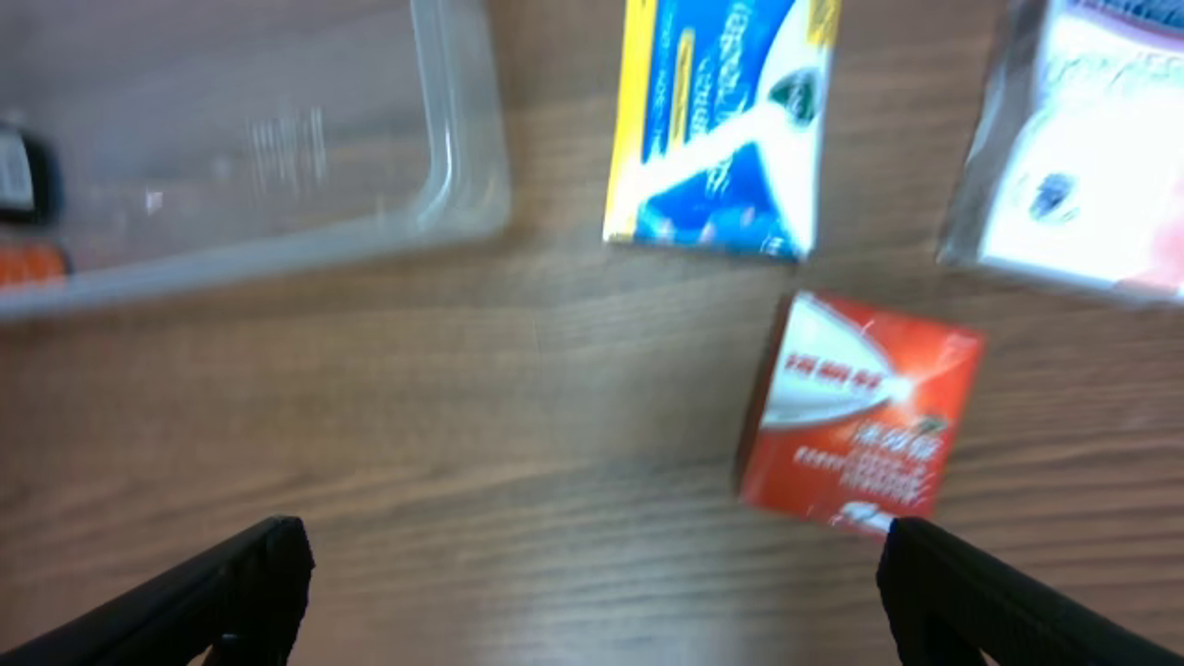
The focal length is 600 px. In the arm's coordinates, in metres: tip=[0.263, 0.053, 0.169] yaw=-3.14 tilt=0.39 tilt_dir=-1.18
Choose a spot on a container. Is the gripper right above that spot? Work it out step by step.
Container: pixel (269, 130)
Spot straight below the gripper: (650, 381)
Error right in the picture ~ -0.191 m
Error up in the picture ~ 0.119 m
Picture right, in the arm's axes = (cos(yaw), sin(yaw)) = (cos(-3.14), sin(-3.14)) = (-1.000, -0.002)
Picture up, in the arm's axes = (-sin(yaw), cos(yaw)) = (0.002, -1.000)
Move = error right * picture right + error up * picture up = -0.191 * (-1.000, -0.002) + 0.119 * (0.002, -1.000) = (0.191, -0.119) m
New position = tip + move = (0.263, 0.053) + (0.191, -0.119) = (0.454, -0.066) m
Distance to move = sqrt(0.191**2 + (-0.119)**2) = 0.225 m
Lined up (within 0.02 m)? 0.225 >= 0.02, so no
